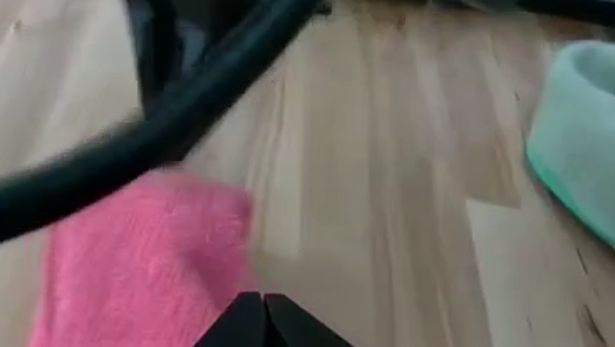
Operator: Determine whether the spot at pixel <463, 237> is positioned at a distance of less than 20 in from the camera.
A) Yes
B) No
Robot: A
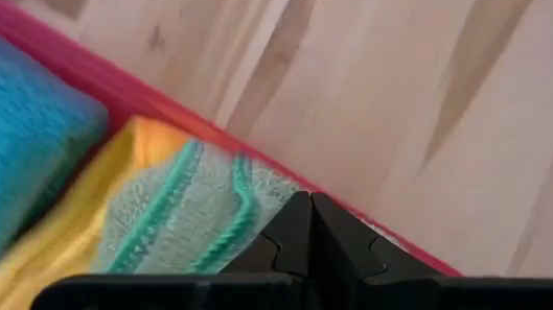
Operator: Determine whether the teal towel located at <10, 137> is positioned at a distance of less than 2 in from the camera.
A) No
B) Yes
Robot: A
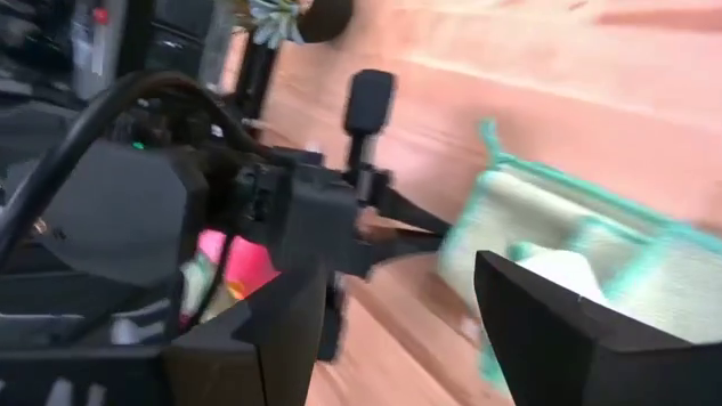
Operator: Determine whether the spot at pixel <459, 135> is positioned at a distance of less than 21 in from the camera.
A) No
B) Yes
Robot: B
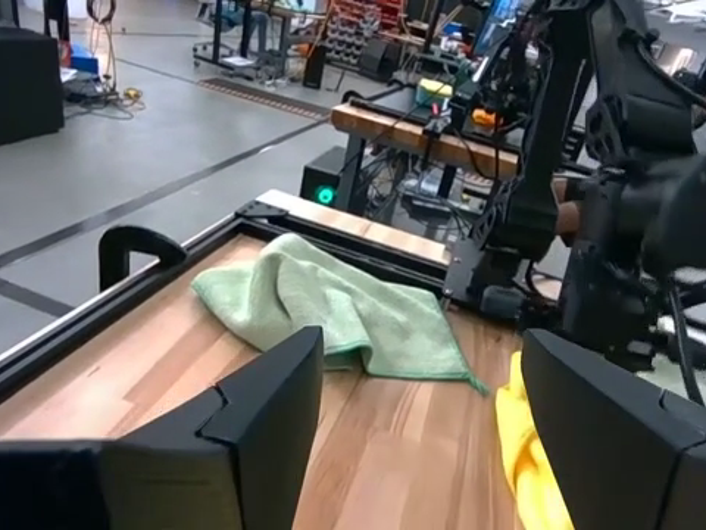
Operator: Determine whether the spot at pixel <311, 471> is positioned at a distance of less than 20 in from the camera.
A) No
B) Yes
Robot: B
